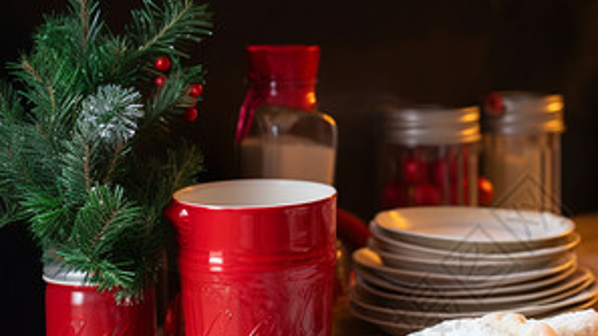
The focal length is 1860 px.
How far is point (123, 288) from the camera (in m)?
1.355
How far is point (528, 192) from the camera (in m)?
1.950
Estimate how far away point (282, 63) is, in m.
1.563
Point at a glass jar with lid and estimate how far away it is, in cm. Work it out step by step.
Pixel: (284, 117)
Edge pixels: (274, 45), (292, 178)
Span in the image = √((292 − 274)² + (178 − 45)²) = 134 px
Actual span ≈ 11.4 cm
Depth = focal length × actual span / span in the image = 1860 × 11.4 / 134 = 158.2 cm
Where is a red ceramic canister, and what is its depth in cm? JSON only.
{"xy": [254, 276], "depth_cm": 134.7}
